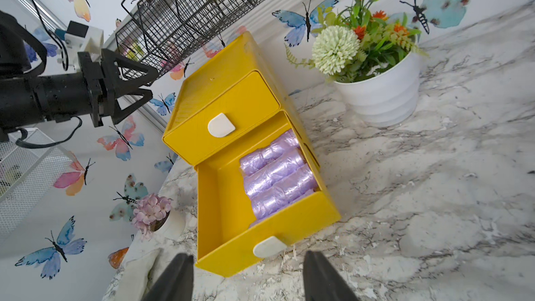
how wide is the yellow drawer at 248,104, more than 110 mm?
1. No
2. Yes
1. No

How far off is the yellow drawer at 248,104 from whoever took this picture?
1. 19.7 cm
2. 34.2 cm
2. 34.2 cm

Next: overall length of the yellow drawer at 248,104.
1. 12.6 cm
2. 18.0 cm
2. 18.0 cm

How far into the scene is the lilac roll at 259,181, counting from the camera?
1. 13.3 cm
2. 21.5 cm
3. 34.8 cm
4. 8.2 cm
3. 34.8 cm

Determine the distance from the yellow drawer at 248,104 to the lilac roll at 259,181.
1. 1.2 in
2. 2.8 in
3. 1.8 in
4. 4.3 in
4. 4.3 in

